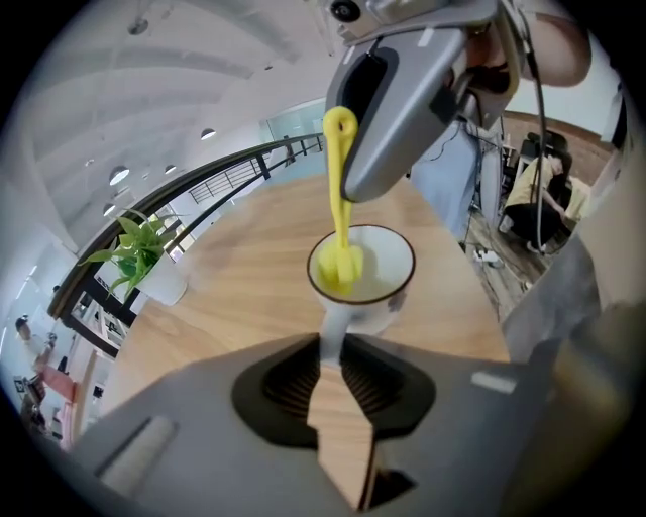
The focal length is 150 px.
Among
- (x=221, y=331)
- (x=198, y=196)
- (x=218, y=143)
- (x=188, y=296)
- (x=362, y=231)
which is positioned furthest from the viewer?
(x=198, y=196)

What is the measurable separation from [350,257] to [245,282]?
8.76 inches

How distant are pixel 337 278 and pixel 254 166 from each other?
630.6 cm

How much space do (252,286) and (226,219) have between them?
1.586 feet

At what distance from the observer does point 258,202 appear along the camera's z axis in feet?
1.995

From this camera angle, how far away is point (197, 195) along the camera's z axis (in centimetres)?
519.8

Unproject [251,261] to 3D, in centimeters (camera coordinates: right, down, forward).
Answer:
(-16.1, 0.8, 30.5)

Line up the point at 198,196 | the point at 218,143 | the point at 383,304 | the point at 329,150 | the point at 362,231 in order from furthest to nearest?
the point at 198,196 > the point at 218,143 > the point at 362,231 > the point at 383,304 > the point at 329,150

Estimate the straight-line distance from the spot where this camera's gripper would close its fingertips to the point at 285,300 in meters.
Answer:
0.126

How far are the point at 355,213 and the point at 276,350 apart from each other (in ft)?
1.078

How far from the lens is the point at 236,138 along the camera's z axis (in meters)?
4.111

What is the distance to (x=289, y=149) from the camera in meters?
4.248

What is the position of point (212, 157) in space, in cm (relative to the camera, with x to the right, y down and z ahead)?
(-433.6, -380.8, 430.8)

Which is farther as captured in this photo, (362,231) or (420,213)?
(420,213)

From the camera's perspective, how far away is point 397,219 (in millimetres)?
293

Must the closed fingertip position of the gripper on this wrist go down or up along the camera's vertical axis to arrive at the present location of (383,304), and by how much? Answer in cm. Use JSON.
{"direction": "up", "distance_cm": 2.1}

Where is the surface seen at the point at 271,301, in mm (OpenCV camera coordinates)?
(-85, 67, 218)

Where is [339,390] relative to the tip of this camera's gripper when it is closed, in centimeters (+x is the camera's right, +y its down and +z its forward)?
(0.4, 7.6, 1.0)

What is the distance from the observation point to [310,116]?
3999 mm

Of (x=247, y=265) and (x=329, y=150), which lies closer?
(x=329, y=150)

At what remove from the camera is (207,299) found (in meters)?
0.250

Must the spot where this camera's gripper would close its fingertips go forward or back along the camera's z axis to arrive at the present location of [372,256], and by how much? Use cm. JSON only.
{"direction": "forward", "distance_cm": 2.3}

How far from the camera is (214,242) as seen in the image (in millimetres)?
431

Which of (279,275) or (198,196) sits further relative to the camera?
(198,196)

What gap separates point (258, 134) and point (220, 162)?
5.307 metres

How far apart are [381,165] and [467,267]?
0.221 metres

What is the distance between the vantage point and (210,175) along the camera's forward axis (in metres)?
0.717
